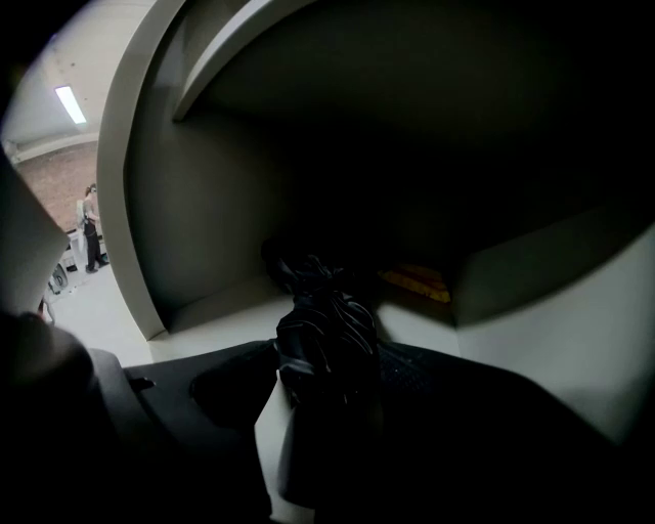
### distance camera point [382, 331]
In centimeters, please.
Somewhere near 16.7 cm.

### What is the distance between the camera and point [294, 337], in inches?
I'd estimate 3.7 in.

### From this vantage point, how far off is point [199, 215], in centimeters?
Roughly 12.8 cm.

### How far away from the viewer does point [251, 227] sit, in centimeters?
It's 18.8 cm away.

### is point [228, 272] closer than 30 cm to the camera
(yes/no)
yes

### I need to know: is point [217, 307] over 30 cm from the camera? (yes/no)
no

